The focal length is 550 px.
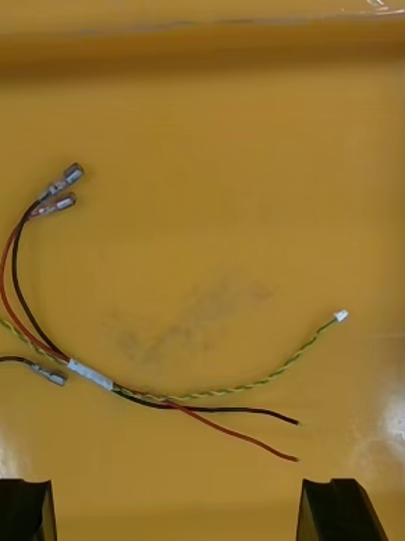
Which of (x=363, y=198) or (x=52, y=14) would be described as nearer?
(x=52, y=14)

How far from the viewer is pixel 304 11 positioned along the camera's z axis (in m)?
0.161

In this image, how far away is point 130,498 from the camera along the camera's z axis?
288 mm

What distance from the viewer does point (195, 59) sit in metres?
0.220

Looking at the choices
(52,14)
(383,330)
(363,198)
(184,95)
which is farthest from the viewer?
(383,330)

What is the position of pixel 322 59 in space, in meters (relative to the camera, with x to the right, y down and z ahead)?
(0.050, -0.088, 0.224)

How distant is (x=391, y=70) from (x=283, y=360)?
5.52 inches

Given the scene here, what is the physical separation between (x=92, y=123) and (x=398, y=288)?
159 mm

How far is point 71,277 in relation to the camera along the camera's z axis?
24.7 centimetres

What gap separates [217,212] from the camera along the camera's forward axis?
0.796ft

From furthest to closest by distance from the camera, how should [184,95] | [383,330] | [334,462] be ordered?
[334,462] → [383,330] → [184,95]

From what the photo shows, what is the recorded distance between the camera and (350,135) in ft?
0.776

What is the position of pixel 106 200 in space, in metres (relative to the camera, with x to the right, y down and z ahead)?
(-0.042, -0.030, 0.237)

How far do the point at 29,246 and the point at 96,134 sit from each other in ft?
0.192

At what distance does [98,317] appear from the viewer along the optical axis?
0.835 feet

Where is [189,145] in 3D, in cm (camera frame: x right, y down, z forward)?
(-0.5, -5.4, 23.2)

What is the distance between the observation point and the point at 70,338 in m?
0.257

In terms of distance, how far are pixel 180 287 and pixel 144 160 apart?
60mm

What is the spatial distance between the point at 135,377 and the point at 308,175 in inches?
4.88

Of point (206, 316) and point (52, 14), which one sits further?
point (206, 316)

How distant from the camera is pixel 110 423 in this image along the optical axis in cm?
27.3

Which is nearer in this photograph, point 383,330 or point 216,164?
point 216,164

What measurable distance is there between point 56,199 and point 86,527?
17.5 cm
